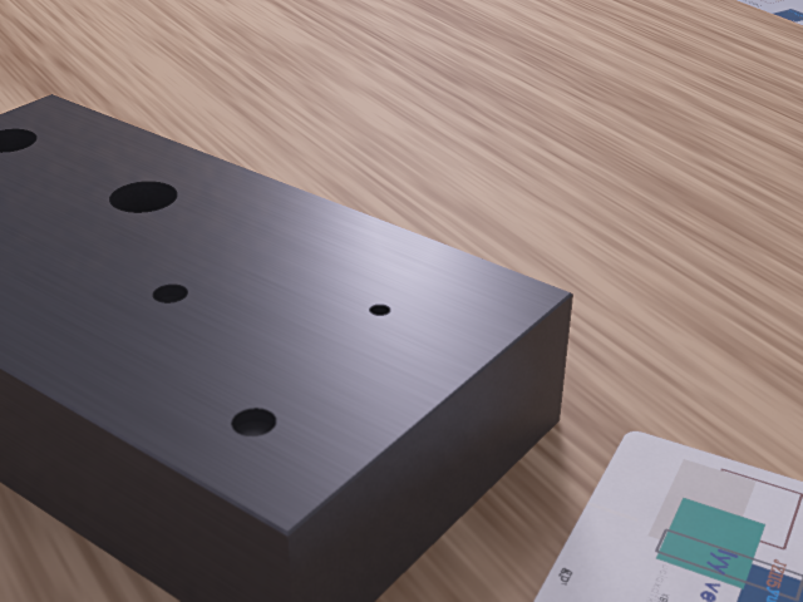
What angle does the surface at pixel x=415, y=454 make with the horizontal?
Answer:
90 deg.
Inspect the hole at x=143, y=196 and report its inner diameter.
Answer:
1.7cm.
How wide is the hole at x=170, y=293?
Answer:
0.8cm.
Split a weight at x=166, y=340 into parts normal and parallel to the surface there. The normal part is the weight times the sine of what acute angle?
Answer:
90 deg.
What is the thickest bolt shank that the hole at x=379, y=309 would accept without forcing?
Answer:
0.5cm.
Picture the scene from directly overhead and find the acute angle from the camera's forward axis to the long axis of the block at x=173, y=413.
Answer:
53 deg.
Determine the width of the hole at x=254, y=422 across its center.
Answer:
0.8cm.
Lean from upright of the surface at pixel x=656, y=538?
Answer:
90 deg.
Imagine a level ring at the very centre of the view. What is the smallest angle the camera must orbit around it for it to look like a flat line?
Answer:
33 deg.
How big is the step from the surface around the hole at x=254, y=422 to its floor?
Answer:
0.3cm.
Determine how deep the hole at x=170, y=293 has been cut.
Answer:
0.3cm.
